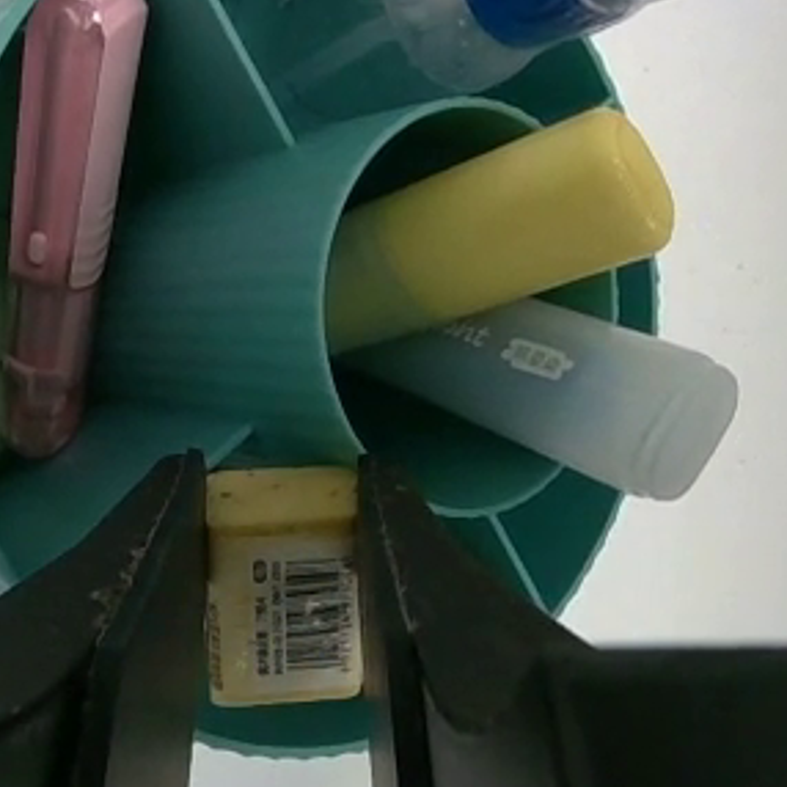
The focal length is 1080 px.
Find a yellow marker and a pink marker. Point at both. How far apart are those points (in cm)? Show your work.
Yellow marker: pixel (573, 199), depth ≈ 15.4 cm
Pink marker: pixel (83, 31), depth ≈ 15.6 cm
Difference across the image ≈ 7.5 cm
Depth difference = 15.6 - 15.4 = 0.2 cm
Distance = √(difference across the image² + depth difference²) = √(7.5² + 0.2²) = 7.5 cm
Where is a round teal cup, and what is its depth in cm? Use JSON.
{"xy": [213, 361], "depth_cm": 16.4}
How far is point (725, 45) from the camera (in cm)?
40.2
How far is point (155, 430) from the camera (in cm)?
17.6
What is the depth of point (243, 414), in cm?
16.2
